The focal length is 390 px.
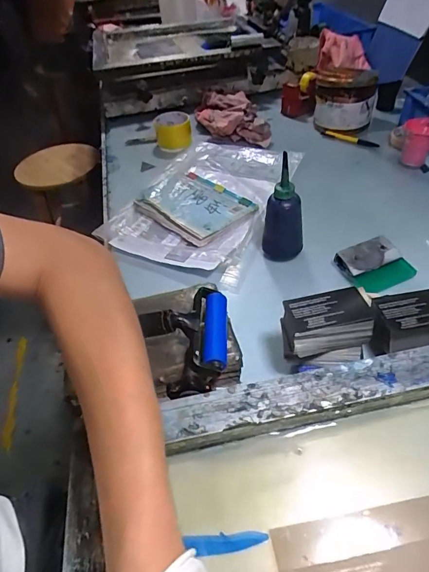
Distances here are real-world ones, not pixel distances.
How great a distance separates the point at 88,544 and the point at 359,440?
0.735 feet

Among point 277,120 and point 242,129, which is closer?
point 242,129

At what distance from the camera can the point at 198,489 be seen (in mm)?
313

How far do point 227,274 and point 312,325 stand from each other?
229mm

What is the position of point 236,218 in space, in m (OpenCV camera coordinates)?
(0.040, -0.127, 0.723)

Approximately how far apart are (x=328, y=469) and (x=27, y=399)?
1.386 meters

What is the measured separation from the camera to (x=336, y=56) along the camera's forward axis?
127.9cm

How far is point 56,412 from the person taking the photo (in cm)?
138.0

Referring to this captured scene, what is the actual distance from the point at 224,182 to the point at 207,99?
0.405 meters

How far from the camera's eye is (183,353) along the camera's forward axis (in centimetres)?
46.0

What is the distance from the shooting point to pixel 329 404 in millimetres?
330

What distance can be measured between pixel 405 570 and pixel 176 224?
0.585 metres

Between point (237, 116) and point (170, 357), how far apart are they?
0.715m

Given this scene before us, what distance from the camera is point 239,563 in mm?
275

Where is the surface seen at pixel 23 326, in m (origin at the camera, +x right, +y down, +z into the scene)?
(-0.810, 0.172, 1.638)

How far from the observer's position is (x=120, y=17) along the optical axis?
2.024 metres

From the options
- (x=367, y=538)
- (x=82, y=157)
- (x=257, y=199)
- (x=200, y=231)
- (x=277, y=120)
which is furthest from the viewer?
(x=82, y=157)

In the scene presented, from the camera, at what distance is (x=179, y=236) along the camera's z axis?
0.705 m

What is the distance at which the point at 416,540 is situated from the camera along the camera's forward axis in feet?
0.908

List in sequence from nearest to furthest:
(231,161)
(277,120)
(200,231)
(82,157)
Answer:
1. (200,231)
2. (231,161)
3. (277,120)
4. (82,157)

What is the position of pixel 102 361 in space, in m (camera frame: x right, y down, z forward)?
(-0.075, 0.051, 0.260)

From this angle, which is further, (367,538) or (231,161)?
(231,161)
